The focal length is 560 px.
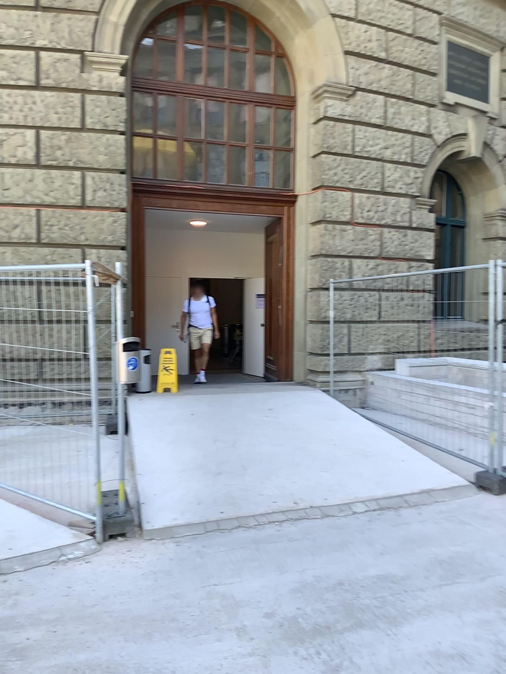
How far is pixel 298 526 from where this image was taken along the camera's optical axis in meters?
4.19

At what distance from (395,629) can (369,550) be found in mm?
911

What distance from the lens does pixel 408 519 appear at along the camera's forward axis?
4.30 meters

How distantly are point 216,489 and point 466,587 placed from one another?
2155 millimetres

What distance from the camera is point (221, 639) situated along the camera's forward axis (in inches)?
110

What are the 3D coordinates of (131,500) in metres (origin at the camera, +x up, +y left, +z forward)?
(-1.38, 0.97, 4.53)

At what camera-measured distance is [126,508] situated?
4.12 meters

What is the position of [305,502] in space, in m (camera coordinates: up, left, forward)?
(-1.39, -0.43, 4.50)

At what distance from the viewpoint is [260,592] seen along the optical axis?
3211 millimetres

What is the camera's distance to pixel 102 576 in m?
3.43

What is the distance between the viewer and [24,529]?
13.1 ft

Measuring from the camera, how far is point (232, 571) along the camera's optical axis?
11.4 feet

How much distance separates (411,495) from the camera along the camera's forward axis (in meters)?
4.71

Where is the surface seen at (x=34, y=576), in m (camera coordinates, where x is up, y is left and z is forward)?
(-1.51, 1.33, 3.43)
